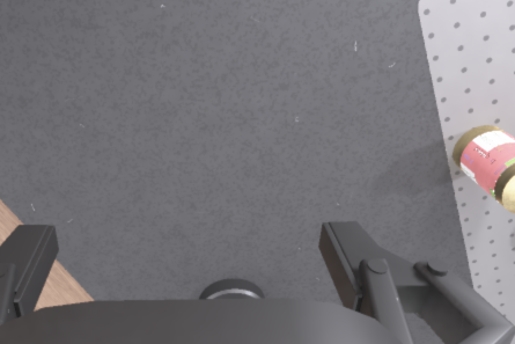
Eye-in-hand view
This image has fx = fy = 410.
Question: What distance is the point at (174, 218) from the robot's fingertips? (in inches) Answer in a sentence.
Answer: The gap between the jaw tips and the point at (174, 218) is about 14.5 inches.

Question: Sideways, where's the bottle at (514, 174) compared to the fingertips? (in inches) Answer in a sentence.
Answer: I need to move sideways to line up with the bottle at (514, 174), and the move is 11.6 inches to the right.

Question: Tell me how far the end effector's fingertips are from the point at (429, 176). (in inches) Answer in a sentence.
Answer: The distance separating the point at (429, 176) from the fingertips is 17.0 inches.

